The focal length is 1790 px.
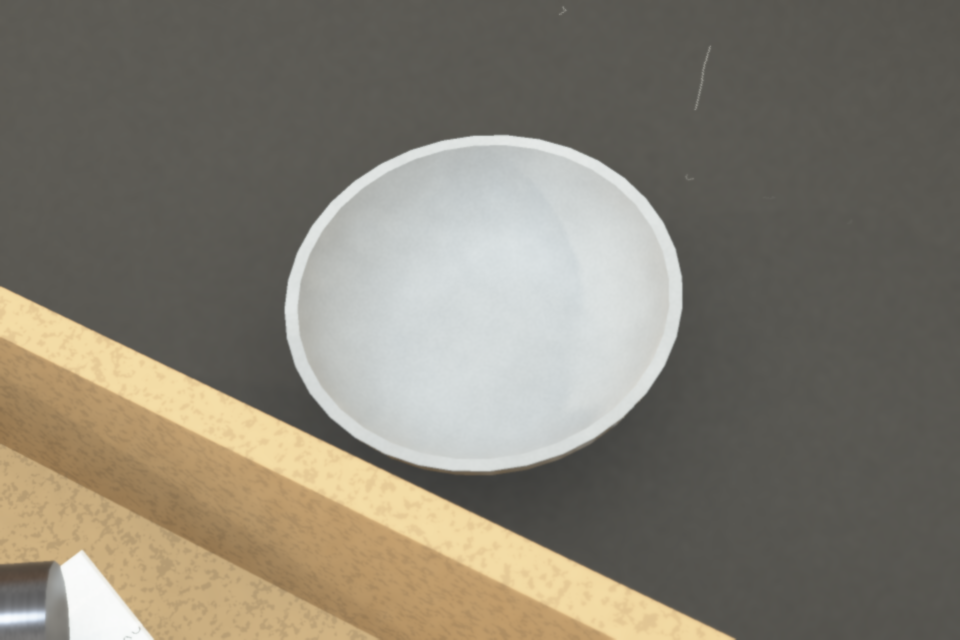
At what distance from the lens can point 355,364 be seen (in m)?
0.44

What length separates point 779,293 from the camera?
452 mm

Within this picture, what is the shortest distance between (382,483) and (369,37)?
0.20m

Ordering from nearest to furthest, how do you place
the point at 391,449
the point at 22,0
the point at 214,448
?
the point at 214,448 < the point at 391,449 < the point at 22,0

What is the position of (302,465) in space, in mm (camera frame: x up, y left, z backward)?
(-29, 35, -352)

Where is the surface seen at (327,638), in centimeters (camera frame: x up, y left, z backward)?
(-7.3, 3.5, -41.0)

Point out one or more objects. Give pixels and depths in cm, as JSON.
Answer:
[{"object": "bowl", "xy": [483, 304], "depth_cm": 45.3}]

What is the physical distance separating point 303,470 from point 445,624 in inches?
1.93

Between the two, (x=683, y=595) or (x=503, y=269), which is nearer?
(x=683, y=595)

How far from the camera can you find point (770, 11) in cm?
50.1

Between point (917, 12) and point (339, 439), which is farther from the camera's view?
point (917, 12)

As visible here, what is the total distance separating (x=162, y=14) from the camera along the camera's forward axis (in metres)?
0.52

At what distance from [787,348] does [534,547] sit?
12.9 centimetres

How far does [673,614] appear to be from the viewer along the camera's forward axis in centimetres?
32.9

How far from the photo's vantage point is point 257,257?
0.47 m

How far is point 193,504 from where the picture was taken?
1.311 ft

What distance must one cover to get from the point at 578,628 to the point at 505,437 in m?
0.10

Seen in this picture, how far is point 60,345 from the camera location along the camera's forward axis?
0.37 meters
